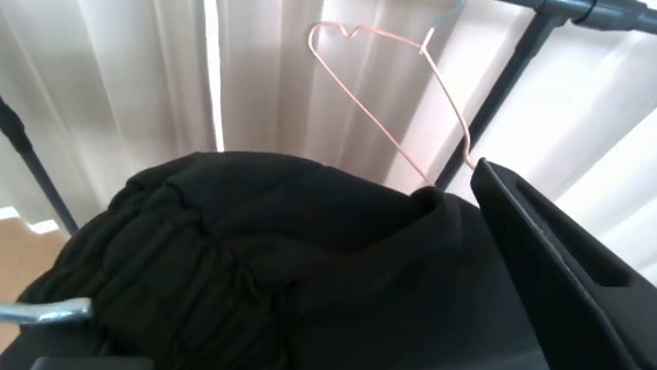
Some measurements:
How far away from the viewer does the spot at x=534, y=128 sit?
Answer: 68.5 centimetres
For this image, determine the depth of the spot at x=607, y=44.
Answer: 54.8 centimetres
When you look at this photo, can you tell me which of the two, the spot at x=44, y=41 or the spot at x=79, y=135, is positioned farther away from the camera that took it?
Answer: The spot at x=79, y=135
In three-dimensional space, how far apart are the spot at x=44, y=41 and the spot at x=534, y=128?
Answer: 81.3 centimetres
How far from the camera would you say the spot at x=16, y=127 is?
Answer: 55.5 centimetres
Measured from the camera, is the spot at x=109, y=14 farther than the spot at x=23, y=94? Return a boolean.
Answer: False
